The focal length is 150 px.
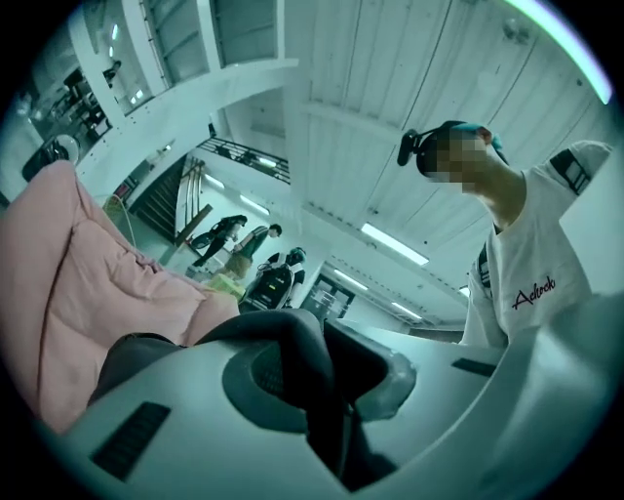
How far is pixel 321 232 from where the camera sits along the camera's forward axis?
3971 millimetres

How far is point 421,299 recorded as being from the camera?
3673 mm

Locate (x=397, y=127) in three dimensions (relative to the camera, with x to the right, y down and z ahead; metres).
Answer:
(0.901, -1.298, 1.213)

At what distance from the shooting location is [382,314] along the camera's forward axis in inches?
218.53

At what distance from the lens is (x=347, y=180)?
2.203 meters

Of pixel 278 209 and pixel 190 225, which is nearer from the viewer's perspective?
pixel 190 225

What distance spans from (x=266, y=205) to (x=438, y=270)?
4759 mm

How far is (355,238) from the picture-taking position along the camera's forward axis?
9.689 ft

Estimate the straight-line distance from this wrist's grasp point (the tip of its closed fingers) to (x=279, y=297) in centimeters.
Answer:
113.1

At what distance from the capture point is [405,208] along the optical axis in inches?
77.80

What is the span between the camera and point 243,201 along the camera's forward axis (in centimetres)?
430.8

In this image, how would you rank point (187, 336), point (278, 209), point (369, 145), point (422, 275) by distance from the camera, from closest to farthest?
point (187, 336), point (369, 145), point (422, 275), point (278, 209)

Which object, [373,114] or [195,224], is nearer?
[373,114]

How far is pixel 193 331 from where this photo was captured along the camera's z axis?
1.030ft

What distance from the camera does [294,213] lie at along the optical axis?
3.423 metres

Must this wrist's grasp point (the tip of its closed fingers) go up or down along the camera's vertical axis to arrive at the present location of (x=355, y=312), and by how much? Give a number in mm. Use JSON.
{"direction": "down", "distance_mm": 2646}

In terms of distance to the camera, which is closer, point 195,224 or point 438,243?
point 438,243

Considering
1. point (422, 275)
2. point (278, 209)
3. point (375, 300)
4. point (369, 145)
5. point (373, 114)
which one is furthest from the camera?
point (375, 300)

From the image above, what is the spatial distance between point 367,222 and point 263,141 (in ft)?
19.942

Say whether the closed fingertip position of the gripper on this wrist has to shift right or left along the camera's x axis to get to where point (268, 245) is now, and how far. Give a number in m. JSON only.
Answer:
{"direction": "left", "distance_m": 1.287}

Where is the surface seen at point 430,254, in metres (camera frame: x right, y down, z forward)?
(2.147, 0.141, 2.312)

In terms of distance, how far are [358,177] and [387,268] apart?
2467mm

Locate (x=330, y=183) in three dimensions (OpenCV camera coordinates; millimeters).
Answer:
(275, -1116, 2449)

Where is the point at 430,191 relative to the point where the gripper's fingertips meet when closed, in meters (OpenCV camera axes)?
(1.483, -0.759, 1.431)

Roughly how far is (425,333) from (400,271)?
3.820 meters

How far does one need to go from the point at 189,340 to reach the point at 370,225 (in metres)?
2.285

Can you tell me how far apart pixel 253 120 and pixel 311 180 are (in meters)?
5.052
